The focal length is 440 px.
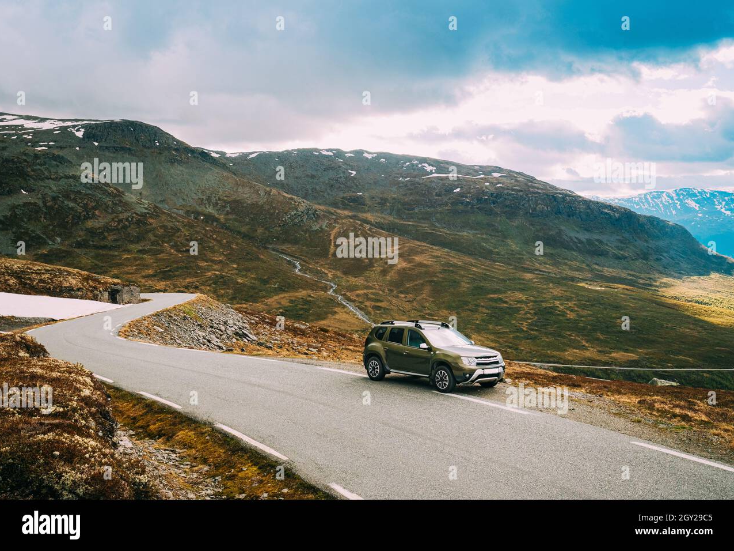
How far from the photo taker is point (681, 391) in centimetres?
2186

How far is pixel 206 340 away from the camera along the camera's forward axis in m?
35.8

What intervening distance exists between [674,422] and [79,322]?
39.5m

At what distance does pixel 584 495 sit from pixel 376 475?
11.1 ft

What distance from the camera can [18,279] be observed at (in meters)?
49.3

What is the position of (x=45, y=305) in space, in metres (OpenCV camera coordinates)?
(-31.17, 2.91, 42.93)

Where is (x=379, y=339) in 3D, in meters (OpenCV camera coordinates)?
(0.48, 2.44, 16.72)

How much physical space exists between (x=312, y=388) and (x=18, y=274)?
51.4 metres

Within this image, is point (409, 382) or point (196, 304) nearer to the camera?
point (409, 382)

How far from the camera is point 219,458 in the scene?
368 inches

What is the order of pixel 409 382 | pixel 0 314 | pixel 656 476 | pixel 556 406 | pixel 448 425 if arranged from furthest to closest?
pixel 0 314 > pixel 409 382 > pixel 556 406 > pixel 448 425 > pixel 656 476

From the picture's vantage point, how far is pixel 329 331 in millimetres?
47249

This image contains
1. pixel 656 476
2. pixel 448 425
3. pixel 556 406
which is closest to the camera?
pixel 656 476

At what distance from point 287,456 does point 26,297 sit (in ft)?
159

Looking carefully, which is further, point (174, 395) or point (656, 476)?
point (174, 395)

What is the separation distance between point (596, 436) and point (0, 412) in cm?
1225

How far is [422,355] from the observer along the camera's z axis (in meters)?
15.0

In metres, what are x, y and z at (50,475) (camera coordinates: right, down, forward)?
(-4.48, 2.83, 6.26)

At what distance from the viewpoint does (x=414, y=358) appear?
49.9ft

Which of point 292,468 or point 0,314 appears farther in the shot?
point 0,314

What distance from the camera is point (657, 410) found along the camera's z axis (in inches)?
533

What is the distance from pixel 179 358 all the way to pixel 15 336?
276 inches

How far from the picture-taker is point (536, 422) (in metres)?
11.1
